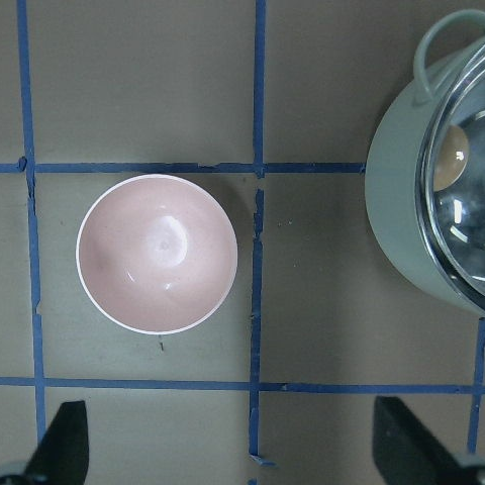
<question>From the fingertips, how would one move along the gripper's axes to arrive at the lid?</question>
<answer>right: 8.8 inches, then up: 3.9 inches, then forward: 9.9 inches</answer>
